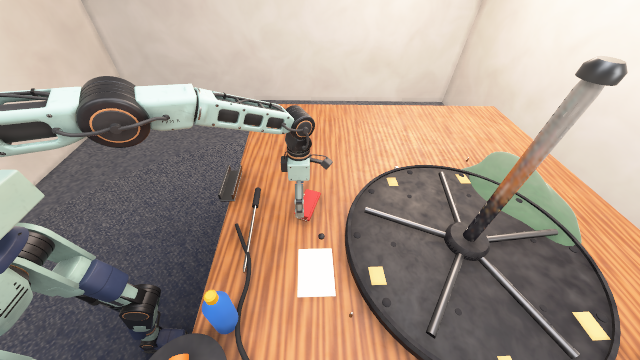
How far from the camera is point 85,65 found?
2322 millimetres

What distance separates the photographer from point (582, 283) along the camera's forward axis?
0.666 meters

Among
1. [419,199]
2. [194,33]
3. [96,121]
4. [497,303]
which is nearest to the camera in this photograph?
[96,121]

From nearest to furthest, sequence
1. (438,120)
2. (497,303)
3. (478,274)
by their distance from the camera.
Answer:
(497,303) < (478,274) < (438,120)

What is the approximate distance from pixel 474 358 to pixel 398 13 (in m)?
2.871

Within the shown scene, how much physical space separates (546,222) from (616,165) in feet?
3.714

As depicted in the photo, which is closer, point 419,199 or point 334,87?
point 419,199

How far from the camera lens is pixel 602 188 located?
1470mm

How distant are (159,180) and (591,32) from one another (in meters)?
3.120

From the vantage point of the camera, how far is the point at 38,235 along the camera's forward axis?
2.017ft

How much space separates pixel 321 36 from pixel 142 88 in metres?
2.573

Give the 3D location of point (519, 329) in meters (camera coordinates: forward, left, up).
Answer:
(0.578, -0.468, -0.350)

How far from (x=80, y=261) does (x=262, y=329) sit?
1.849 feet

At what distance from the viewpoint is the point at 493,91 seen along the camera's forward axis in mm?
2308

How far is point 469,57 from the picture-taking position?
8.652 feet

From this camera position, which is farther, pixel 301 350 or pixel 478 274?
pixel 478 274

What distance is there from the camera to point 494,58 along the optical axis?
2.292 meters

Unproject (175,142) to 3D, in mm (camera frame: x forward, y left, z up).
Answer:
(2338, 1370, 355)

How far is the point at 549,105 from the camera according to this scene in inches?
70.18

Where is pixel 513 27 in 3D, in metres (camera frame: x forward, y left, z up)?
(2.082, -1.633, 1.287)

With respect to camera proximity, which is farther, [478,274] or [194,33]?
[194,33]

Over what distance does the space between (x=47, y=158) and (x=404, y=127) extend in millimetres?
2707

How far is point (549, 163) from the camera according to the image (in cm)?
109.3
